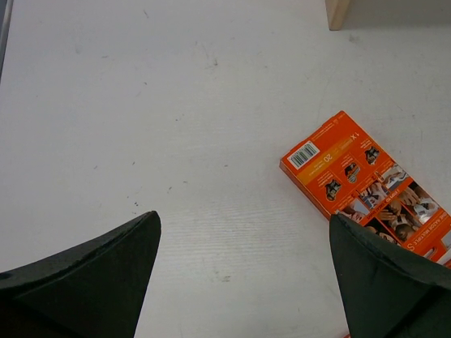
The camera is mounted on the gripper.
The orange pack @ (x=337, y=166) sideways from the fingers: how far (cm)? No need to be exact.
Right 9 centimeters
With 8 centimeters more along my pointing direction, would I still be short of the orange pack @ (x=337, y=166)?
Yes
